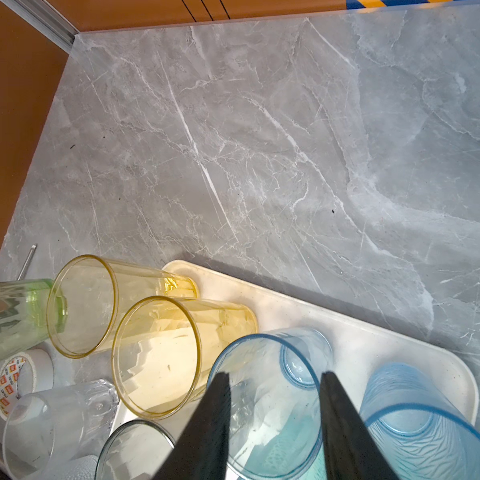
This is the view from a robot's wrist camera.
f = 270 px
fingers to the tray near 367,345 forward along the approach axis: 14 centimeters
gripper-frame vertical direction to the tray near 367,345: down
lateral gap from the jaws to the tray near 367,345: 10 centimeters right
